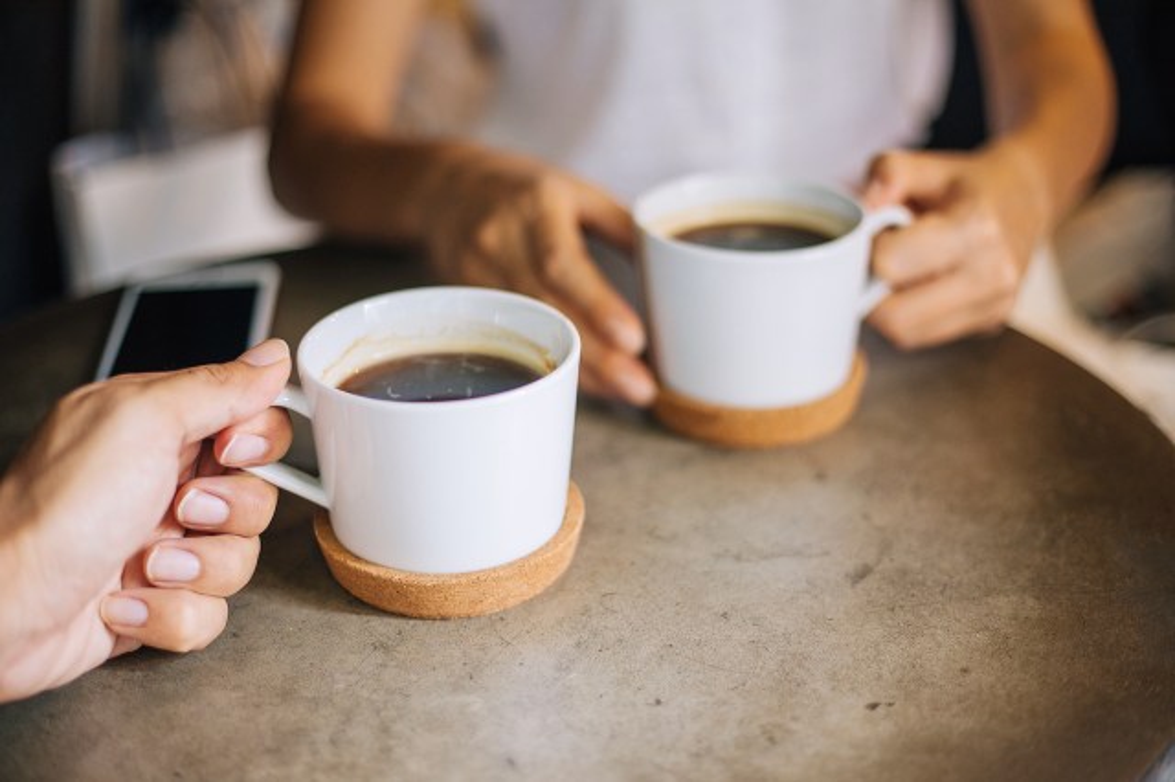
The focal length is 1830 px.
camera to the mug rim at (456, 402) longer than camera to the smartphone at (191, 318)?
no
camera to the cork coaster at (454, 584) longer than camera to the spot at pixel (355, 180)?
no
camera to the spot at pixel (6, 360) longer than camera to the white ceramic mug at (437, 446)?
yes
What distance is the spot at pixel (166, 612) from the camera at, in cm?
55.0 centimeters
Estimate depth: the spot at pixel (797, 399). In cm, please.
66.6 centimeters
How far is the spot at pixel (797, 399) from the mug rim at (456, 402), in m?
0.173 meters
